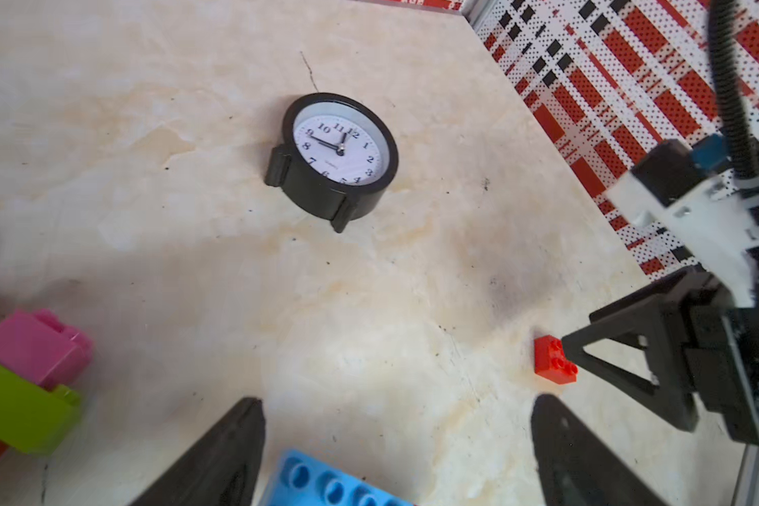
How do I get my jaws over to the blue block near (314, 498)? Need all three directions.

left by 3.4 centimetres / down by 7.3 centimetres / forward by 1.6 centimetres

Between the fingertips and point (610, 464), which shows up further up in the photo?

the fingertips

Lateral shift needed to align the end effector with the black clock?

left by 5.3 centimetres

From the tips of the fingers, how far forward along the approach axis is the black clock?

22.9 centimetres

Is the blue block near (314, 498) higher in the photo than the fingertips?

no

